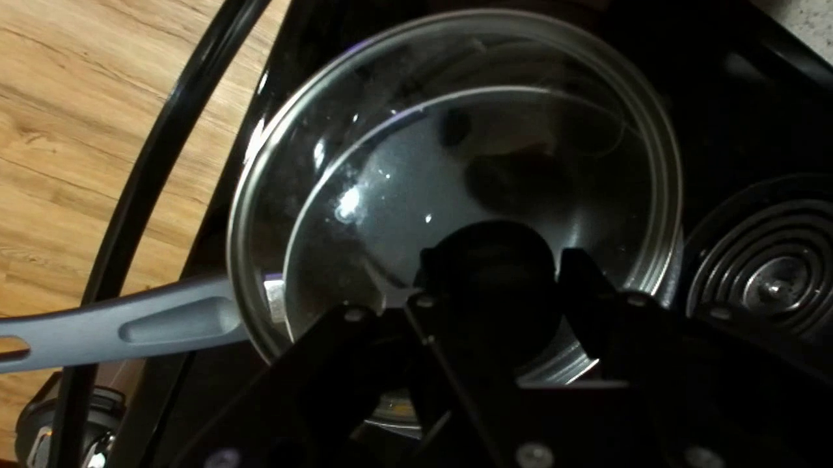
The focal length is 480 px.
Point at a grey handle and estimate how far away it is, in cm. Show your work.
Location: (177, 317)
Opposite edges: (113, 299), (124, 358)
Apparent span = sqrt((124 - 113)^2 + (358 - 299)^2) = 60 px
True span: about 2.7 cm
Distance = focal length * true span / apparent span = 480 * 2.7 / 60 = 21.6 cm
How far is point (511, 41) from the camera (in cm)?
17.2
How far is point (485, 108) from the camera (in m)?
0.18
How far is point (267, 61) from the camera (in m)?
0.26
